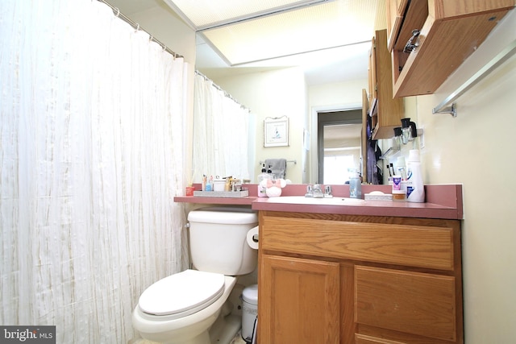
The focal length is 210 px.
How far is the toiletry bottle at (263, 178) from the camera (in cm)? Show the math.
Edge pixels: (265, 164), (257, 195)
True size ≈ 23.4 cm
Size in the image = sqrt((265 - 257)^2 + (195 - 164)^2) = 32 px
Depth = focal length * true size / size in the image = 210 * 23.4 / 32 = 153.6 cm
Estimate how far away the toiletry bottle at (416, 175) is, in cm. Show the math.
Edge pixels: (415, 148), (415, 202)
True size ≈ 23.6 cm
Size in the image = 202 - 148 = 54 px
Depth = focal length * true size / size in the image = 210 * 23.6 / 54 = 91.8 cm
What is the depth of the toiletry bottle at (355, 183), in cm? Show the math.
Edge pixels: (355, 171), (355, 198)
True size ≈ 15.3 cm
Size in the image = 198 - 171 = 27 px
Depth = focal length * true size / size in the image = 210 * 15.3 / 27 = 119.0 cm
